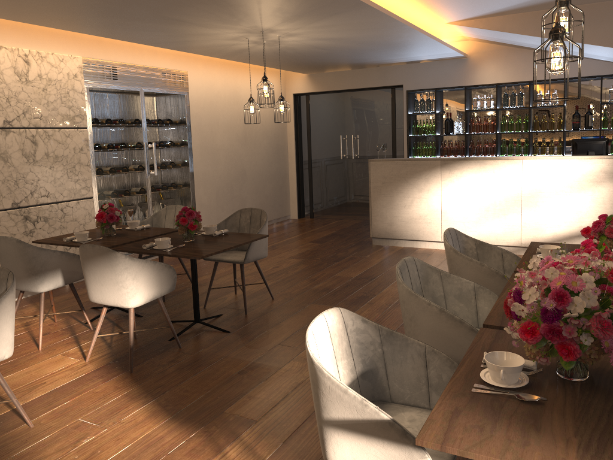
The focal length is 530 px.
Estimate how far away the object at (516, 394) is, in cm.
162.4
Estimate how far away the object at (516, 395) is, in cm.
159.6
